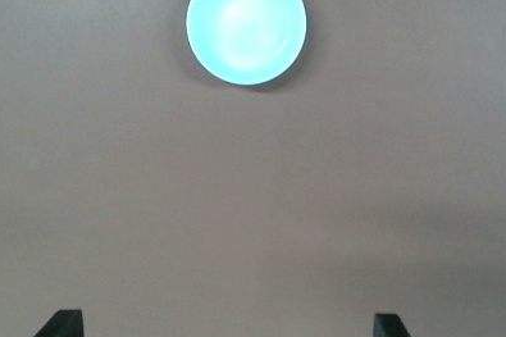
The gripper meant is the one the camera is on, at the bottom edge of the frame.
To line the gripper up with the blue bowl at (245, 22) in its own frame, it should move 0.01 m to the left and 0.15 m up.
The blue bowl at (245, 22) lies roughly 0.41 m from the fingertips.
